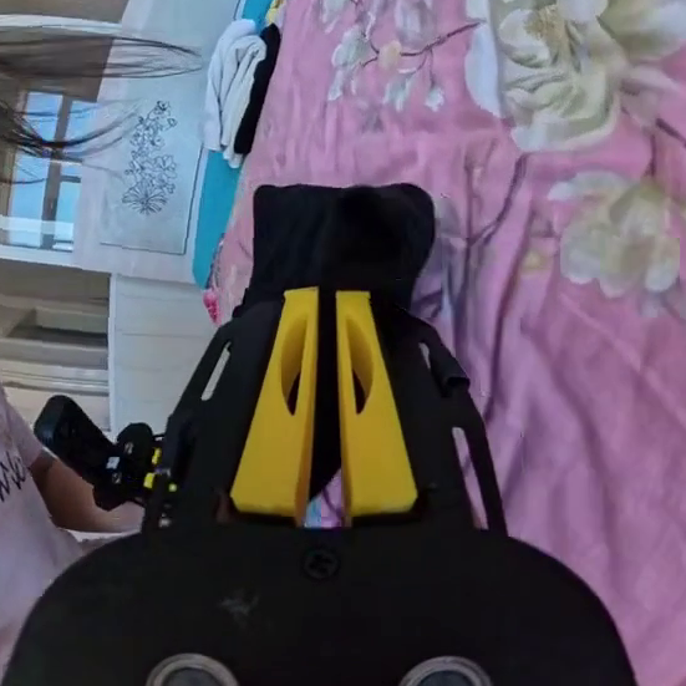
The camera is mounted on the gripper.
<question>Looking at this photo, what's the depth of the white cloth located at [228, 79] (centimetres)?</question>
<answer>roughly 51.6cm</answer>
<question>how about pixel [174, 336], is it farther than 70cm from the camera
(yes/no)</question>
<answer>yes</answer>
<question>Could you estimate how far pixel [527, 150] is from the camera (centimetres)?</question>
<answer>roughly 13.9cm</answer>
